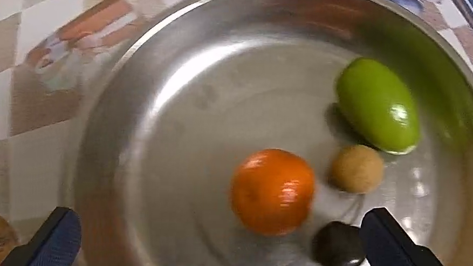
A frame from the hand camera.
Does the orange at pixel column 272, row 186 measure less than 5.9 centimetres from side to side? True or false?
true

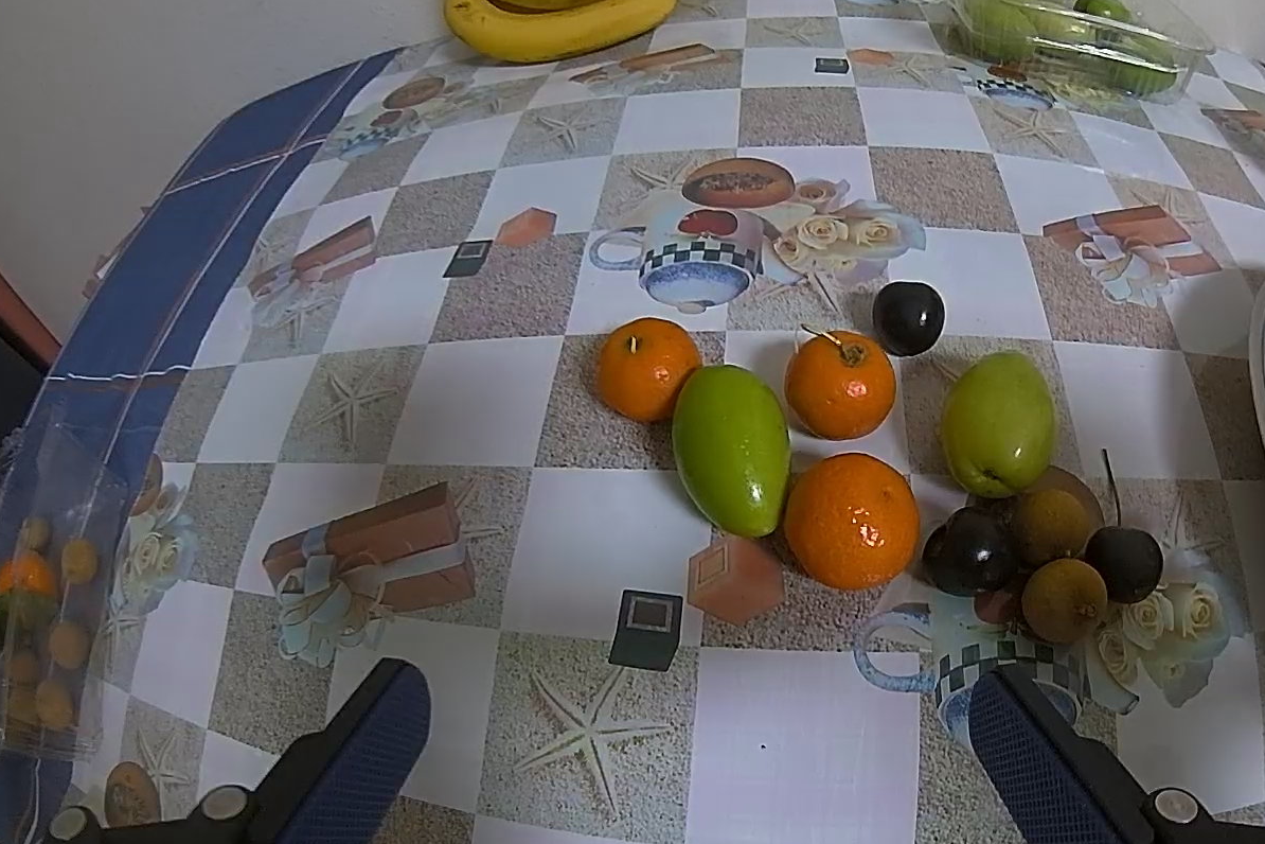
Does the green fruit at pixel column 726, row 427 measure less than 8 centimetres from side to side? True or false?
true

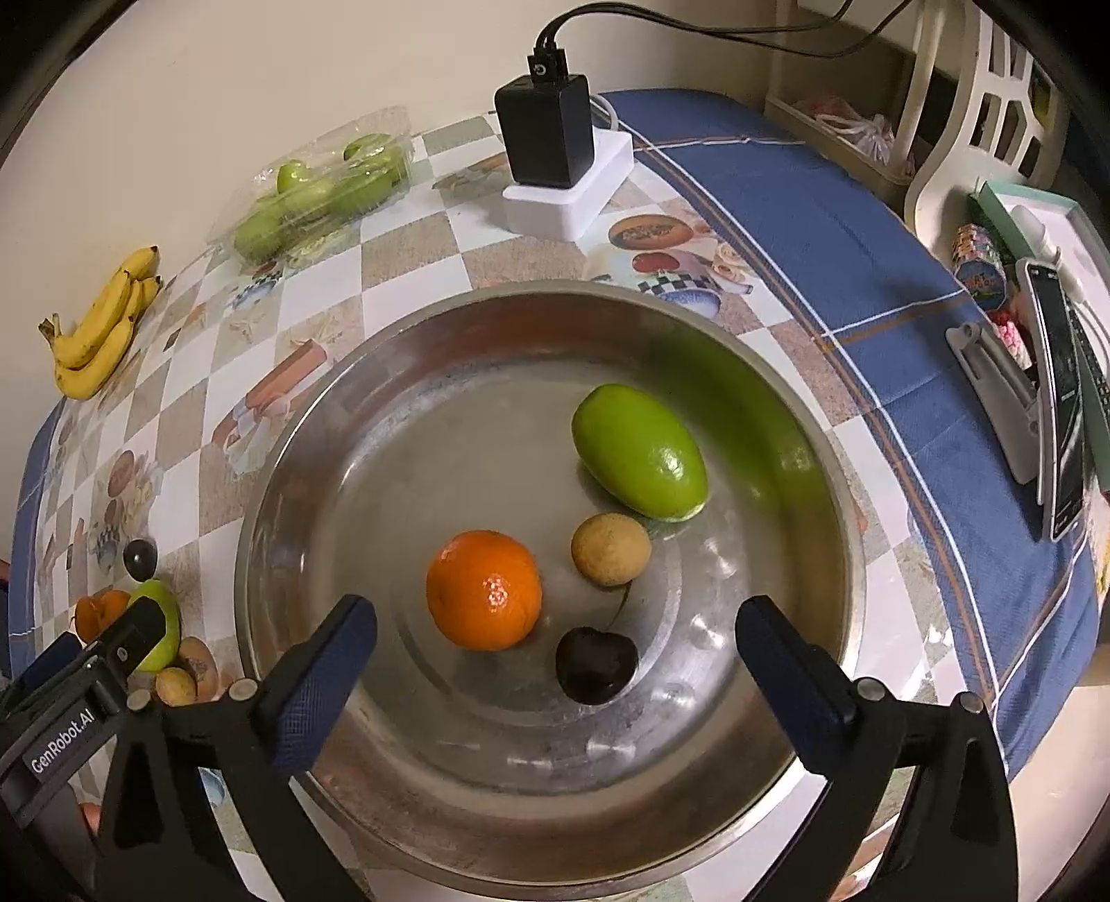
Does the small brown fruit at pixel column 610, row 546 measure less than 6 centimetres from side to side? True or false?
true

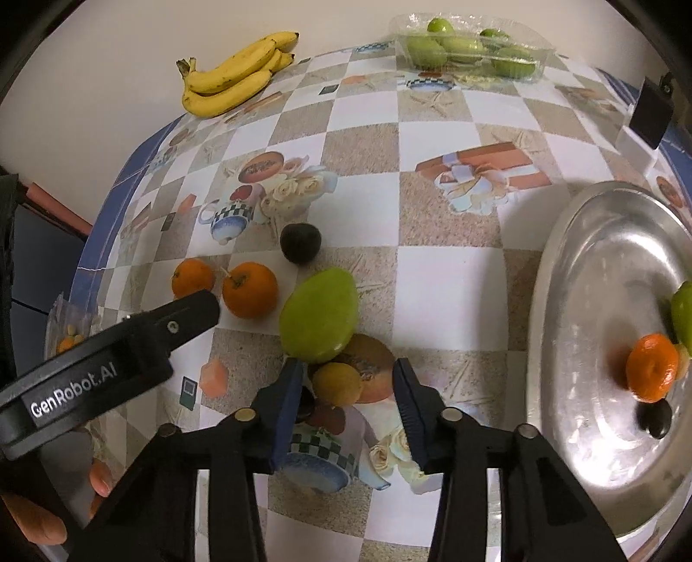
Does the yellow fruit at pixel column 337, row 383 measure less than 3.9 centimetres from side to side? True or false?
true

